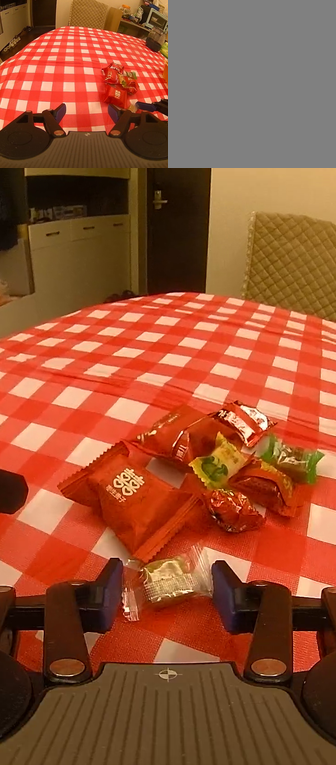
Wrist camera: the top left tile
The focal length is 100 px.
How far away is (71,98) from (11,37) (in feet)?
7.954

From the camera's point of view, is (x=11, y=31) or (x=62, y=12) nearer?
(x=62, y=12)

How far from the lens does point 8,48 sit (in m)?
1.476

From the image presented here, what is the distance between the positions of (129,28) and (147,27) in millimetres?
343

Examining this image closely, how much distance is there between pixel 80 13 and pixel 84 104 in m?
1.077

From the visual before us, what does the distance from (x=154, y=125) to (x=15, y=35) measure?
267.7 cm

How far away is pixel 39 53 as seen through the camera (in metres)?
0.301

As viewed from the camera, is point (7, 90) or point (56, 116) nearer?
point (56, 116)

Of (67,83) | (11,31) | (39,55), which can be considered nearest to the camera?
(67,83)

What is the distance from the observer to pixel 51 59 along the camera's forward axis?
288mm

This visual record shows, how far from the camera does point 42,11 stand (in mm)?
2056

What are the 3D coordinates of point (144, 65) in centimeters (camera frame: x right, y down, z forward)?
(26.3, -8.2, 35.3)

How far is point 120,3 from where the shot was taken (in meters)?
0.914

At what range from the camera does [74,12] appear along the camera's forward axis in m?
0.865

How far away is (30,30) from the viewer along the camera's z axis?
221.1cm

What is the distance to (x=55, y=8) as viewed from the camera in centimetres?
200.9

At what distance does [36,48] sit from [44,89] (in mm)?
209

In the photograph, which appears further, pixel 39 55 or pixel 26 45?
pixel 26 45

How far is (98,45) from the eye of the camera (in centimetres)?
39.4

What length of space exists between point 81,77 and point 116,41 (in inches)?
12.72

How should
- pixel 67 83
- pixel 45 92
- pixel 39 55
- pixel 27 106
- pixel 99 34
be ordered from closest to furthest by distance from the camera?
pixel 27 106
pixel 45 92
pixel 67 83
pixel 39 55
pixel 99 34

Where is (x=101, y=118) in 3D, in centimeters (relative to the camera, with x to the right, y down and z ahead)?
(3.6, 7.2, 19.2)

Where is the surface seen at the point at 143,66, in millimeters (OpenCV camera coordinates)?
(243, -70, 339)
